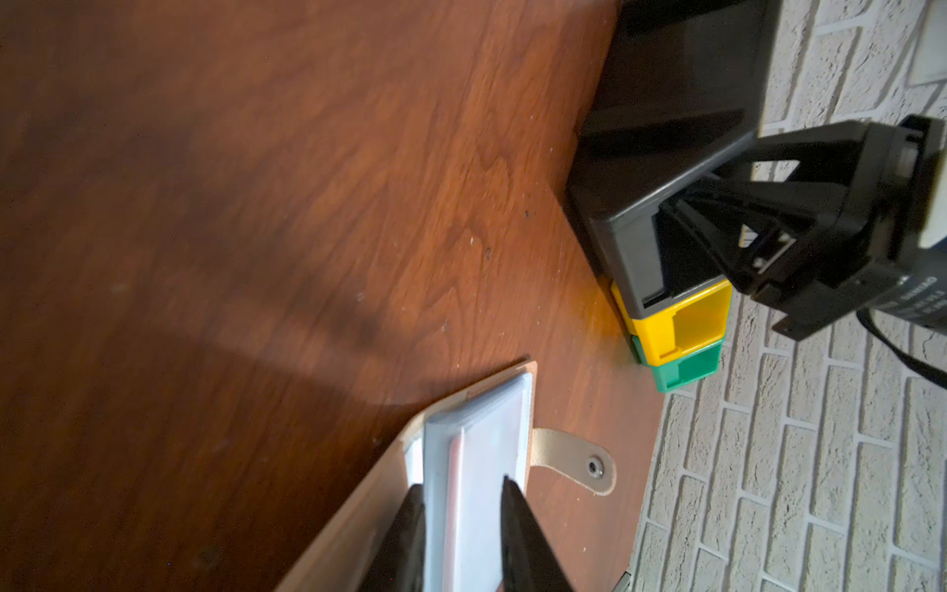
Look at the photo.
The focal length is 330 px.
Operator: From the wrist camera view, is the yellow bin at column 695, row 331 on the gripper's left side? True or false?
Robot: false
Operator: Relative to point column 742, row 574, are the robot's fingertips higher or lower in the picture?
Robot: higher
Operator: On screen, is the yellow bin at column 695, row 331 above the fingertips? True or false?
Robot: true
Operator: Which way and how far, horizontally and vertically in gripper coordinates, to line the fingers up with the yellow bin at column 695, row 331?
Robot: right: 221 millimeters; down: 79 millimeters
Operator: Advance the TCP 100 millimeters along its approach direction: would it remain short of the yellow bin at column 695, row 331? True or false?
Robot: true
